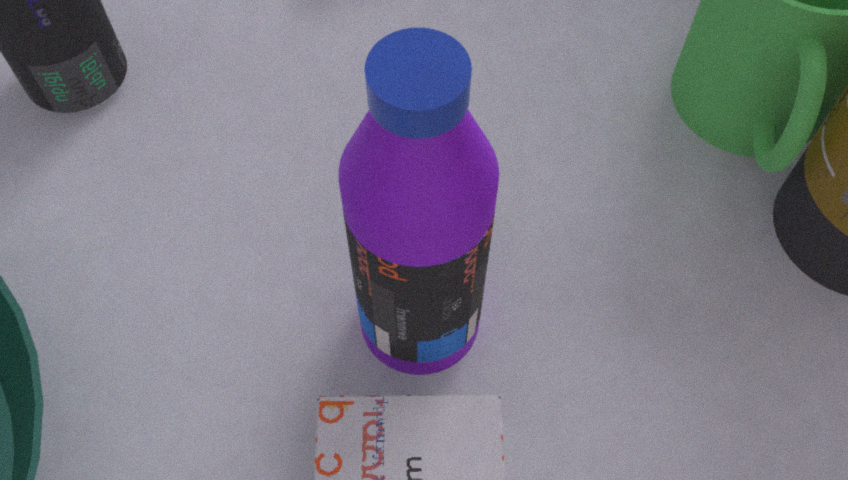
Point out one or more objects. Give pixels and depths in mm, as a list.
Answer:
- bottle (419, 203): 267 mm

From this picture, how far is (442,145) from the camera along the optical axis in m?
0.256

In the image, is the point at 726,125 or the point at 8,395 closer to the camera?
the point at 8,395

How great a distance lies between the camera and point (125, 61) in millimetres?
456

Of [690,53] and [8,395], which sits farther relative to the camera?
[690,53]

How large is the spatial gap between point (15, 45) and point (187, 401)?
0.182 m

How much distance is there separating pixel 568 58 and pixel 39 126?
27.7 centimetres

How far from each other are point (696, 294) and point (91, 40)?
308 millimetres

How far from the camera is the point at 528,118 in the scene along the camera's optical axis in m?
0.448

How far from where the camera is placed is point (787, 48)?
37.0 cm

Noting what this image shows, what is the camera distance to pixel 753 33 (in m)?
0.374

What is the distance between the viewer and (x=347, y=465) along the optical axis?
0.336 meters

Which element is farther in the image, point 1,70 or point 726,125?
point 1,70

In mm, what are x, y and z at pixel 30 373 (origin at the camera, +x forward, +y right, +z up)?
(334, -151, -51)

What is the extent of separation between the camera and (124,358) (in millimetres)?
383

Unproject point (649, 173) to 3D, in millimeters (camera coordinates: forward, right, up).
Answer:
(431, 111, 33)

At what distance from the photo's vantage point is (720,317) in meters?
0.393

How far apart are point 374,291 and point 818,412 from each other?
0.659ft
